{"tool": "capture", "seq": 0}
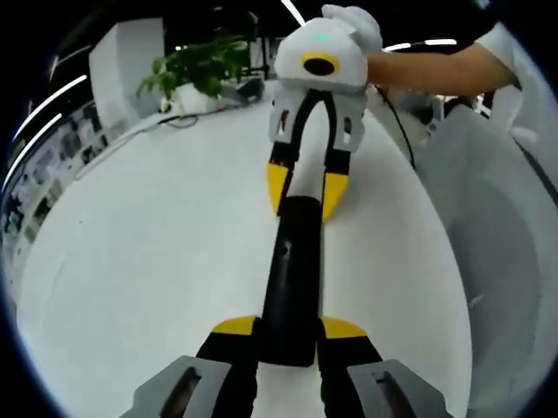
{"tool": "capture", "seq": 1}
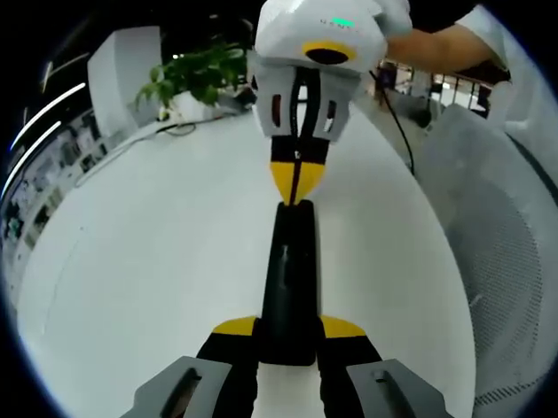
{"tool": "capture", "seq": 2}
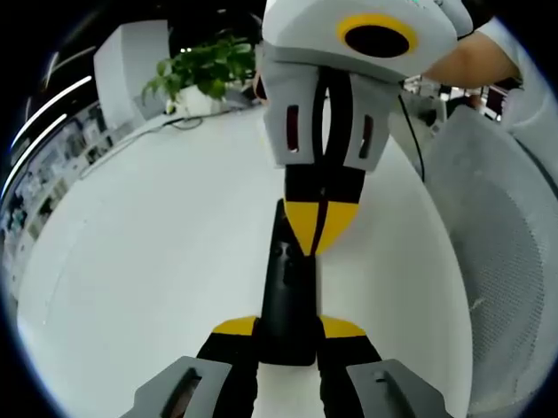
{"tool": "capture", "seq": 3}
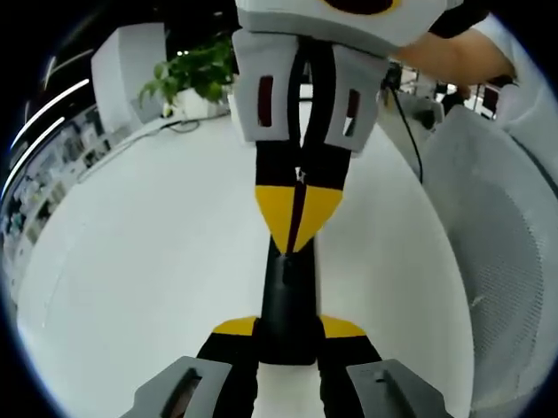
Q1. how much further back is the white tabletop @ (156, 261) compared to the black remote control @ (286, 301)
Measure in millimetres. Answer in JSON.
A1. {"value_mm": 44}

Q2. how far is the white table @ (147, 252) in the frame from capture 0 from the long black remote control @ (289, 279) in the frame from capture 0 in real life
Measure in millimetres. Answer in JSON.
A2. {"value_mm": 162}

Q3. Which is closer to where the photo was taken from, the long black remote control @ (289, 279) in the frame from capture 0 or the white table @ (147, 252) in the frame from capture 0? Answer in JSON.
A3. {"value": "long black remote control"}

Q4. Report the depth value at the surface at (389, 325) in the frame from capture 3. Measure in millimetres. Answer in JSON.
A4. {"value_mm": 105}

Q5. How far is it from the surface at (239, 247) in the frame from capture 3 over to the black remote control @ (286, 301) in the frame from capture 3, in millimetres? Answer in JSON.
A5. {"value_mm": 74}

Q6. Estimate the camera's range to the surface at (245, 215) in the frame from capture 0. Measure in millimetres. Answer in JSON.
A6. {"value_mm": 198}

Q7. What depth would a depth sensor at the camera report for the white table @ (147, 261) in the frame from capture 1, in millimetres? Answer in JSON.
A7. {"value_mm": 165}

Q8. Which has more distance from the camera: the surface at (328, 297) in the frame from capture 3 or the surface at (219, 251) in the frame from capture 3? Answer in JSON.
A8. {"value": "surface at (219, 251) in the frame from capture 3"}

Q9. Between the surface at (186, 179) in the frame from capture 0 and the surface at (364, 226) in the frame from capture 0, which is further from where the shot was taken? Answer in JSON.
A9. {"value": "surface at (186, 179) in the frame from capture 0"}

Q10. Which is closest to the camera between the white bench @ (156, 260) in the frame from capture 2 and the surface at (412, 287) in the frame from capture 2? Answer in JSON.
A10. {"value": "surface at (412, 287) in the frame from capture 2"}

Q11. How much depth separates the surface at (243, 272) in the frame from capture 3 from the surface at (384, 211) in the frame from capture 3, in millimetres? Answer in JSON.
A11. {"value_mm": 41}

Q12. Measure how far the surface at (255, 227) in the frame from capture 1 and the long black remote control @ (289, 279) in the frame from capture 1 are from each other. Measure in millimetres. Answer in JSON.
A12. {"value_mm": 76}

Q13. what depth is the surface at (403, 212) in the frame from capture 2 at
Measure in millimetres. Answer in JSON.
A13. {"value_mm": 188}

